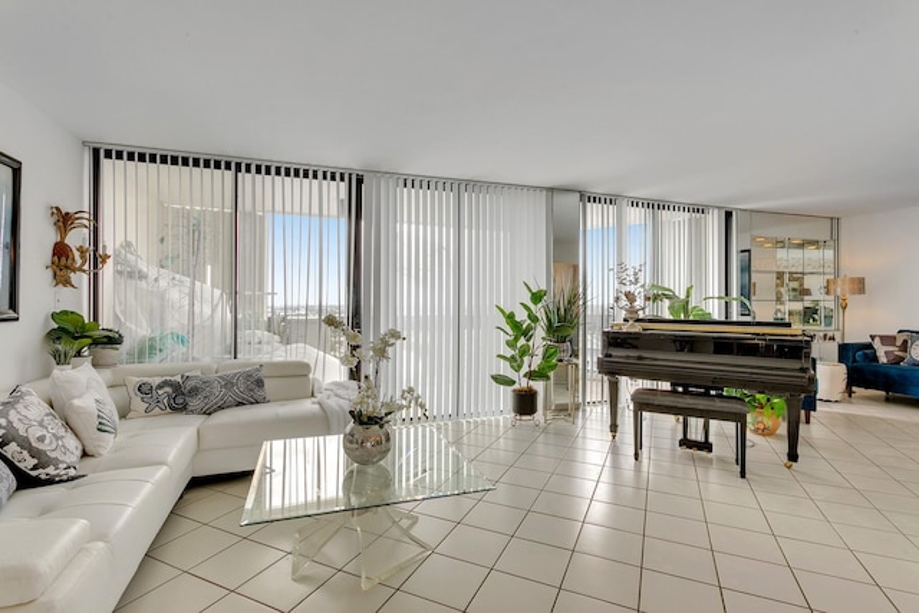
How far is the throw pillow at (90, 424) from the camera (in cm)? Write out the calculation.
Endpoints: (73, 398), (106, 453)
True span ~ 34.3 cm
Apparent span = sqrt((106 - 73)**2 + (453 - 398)**2) = 64 px
Focal length ~ 450 px
Distance = focal length * true span / apparent span = 450 * 34.3 / 64 = 241.2 cm
